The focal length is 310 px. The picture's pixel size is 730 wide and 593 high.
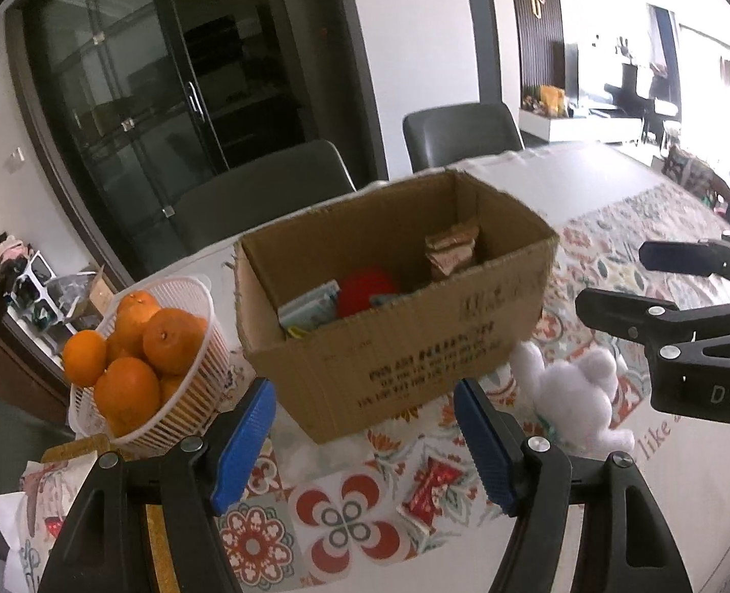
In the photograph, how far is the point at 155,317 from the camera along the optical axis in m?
0.264

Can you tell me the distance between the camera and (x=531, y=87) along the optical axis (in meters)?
2.084

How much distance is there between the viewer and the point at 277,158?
561 millimetres

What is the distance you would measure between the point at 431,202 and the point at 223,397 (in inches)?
12.57

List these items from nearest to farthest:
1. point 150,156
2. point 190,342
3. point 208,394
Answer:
point 190,342
point 208,394
point 150,156

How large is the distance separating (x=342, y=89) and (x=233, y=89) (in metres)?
1.925

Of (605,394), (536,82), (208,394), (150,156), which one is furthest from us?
(536,82)

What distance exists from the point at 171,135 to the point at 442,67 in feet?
4.275

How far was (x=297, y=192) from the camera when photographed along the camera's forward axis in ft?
1.940

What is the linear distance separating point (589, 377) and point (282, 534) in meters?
0.301

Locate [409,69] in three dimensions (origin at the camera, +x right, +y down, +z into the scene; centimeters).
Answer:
(20.4, -104.2, 115.5)

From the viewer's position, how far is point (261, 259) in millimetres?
287

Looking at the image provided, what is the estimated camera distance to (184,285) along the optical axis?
0.382 meters

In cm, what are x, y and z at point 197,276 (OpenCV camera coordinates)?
(-30.6, -3.7, 51.3)

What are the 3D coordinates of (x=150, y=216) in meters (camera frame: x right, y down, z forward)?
(-1.072, -0.409, 1.268)

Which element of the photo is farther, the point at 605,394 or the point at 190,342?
the point at 190,342

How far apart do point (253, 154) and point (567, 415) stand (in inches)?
128.06

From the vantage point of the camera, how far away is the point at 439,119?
66.7 cm

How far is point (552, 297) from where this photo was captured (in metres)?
0.345

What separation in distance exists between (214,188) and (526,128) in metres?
2.763

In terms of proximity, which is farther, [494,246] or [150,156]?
[150,156]

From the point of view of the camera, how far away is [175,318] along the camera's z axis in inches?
10.56

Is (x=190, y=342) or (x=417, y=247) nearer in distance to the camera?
(x=190, y=342)
